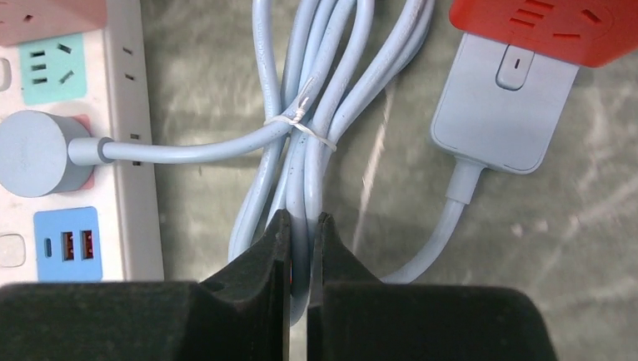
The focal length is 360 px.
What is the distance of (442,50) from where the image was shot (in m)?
0.165

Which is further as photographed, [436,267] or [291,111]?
[436,267]

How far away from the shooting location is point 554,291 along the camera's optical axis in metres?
0.159

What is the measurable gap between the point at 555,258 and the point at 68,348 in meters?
0.181

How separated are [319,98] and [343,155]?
1.40 inches

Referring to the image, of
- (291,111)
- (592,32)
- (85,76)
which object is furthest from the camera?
(85,76)

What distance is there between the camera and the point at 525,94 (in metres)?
0.134

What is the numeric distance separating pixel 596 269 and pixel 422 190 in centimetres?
8.1

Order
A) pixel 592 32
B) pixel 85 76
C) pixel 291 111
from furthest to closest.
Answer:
pixel 85 76
pixel 291 111
pixel 592 32

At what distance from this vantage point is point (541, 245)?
159 mm

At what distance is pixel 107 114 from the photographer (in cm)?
16.1

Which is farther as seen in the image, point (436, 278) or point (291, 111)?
point (436, 278)

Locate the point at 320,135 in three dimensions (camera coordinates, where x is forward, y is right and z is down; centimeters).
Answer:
(13.9, 0.0, -1.7)

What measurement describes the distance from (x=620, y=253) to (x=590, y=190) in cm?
2.9

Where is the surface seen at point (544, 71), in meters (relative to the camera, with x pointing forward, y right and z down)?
(0.132, 0.084, -0.040)

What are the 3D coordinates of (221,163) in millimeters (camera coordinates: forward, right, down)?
(184, -49, -9)

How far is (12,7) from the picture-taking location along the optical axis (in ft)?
0.456

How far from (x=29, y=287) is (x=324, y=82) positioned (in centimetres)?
13.5

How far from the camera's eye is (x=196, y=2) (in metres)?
0.185

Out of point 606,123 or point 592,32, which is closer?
point 592,32

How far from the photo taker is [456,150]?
14.1 centimetres

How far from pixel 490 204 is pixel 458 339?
0.148 metres

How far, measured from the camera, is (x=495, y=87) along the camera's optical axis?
5.34 inches
